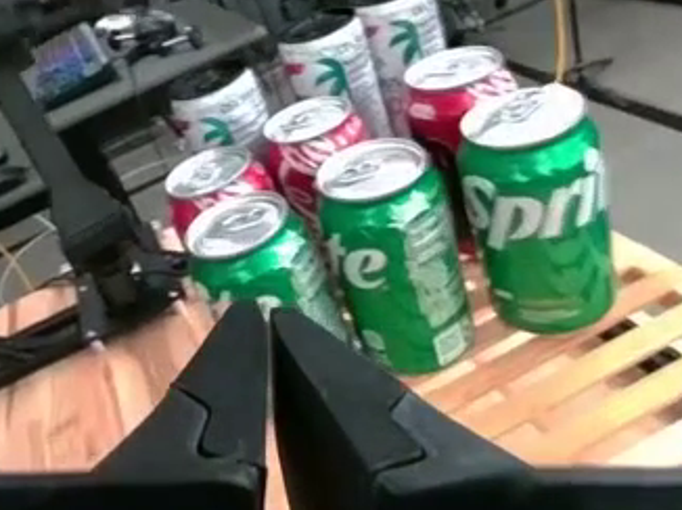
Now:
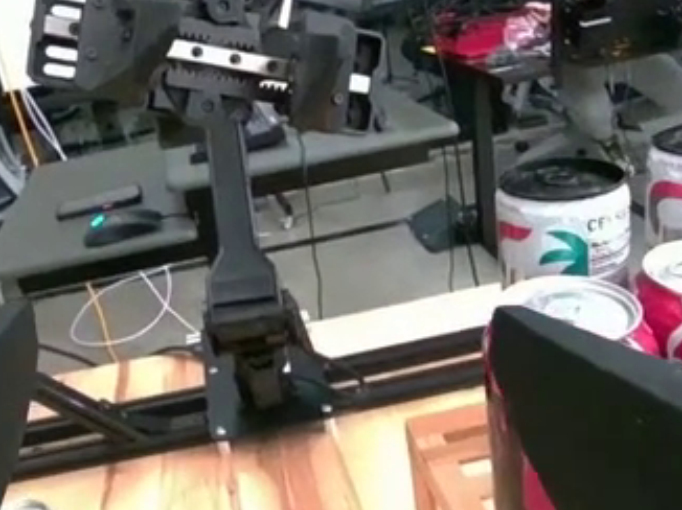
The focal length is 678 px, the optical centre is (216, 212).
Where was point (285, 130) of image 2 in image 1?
[115, 66]
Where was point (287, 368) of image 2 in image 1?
[136, 269]
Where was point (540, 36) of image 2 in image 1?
out of view
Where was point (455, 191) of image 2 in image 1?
hidden
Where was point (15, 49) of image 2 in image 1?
out of view
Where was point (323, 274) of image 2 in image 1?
hidden
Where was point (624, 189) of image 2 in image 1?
[243, 78]
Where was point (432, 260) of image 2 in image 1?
hidden
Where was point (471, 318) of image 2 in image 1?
hidden
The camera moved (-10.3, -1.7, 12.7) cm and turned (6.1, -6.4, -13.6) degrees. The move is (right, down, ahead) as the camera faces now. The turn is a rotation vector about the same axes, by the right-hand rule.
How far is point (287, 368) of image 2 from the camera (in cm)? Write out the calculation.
In image 1: (136, 269)
Lens distortion: small
Without the rotation = (136, 269) rotated by (-6.1, 6.4, 13.6) degrees = (191, 330)
Shift in x = 191 − 287 = -96 px
Pixels from centre = 191 − 216 = -25 px
Depth = (focal length × move right − pixels from centre × move ahead) ÷ shift = (678 × (-10.3) − (-25) × 12.7) ÷ (-96) = (-6983.4 − (-317.5)) ÷ (-96) = -6665.9 ÷ (-96) = 69.4 cm
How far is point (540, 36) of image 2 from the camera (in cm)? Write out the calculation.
In image 1: out of view, so can't triangulate
Depth ≈ 233.5 cm
